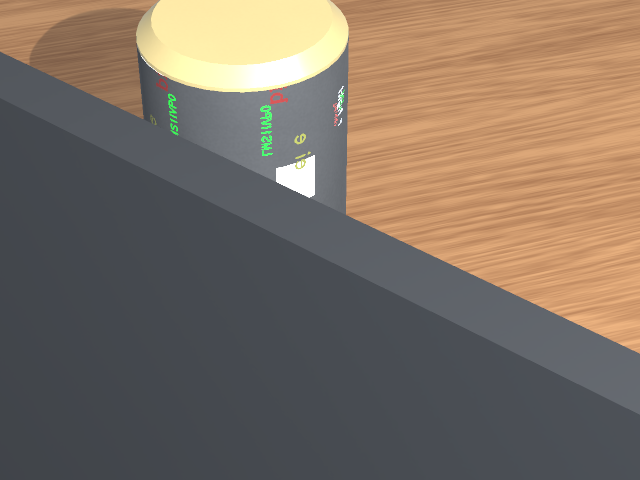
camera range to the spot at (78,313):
272mm.
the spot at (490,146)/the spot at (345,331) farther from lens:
The spot at (490,146).
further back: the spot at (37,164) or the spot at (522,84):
The spot at (522,84).
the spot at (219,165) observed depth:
234mm.
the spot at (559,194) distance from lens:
508mm.
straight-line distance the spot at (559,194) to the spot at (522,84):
74mm.
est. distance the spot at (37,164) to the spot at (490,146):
303mm.
